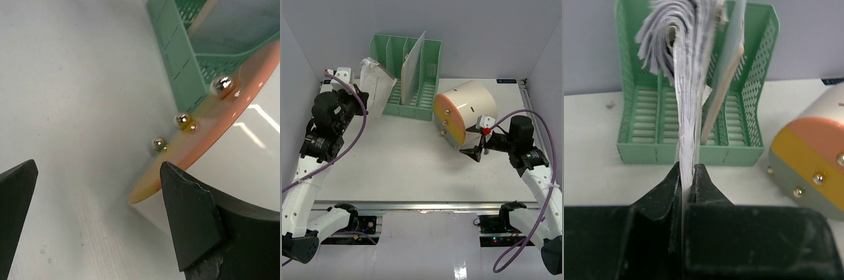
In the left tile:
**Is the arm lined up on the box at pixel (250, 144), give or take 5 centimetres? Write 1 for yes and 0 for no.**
0

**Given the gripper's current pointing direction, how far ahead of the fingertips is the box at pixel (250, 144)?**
1.9 centimetres or so.

